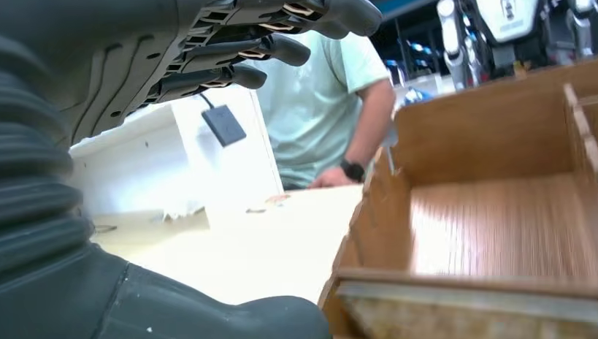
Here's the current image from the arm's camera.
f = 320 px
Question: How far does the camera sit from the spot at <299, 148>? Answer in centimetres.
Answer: 90.5 centimetres

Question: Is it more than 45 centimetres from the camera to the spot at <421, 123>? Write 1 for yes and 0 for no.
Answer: 0

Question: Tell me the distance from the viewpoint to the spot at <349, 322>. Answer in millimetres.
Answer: 133 millimetres

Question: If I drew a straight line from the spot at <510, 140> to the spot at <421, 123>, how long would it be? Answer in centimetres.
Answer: 5.3 centimetres

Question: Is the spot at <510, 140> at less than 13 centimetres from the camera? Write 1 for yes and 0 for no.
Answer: 0

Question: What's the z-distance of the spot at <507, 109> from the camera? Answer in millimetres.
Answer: 184 millimetres

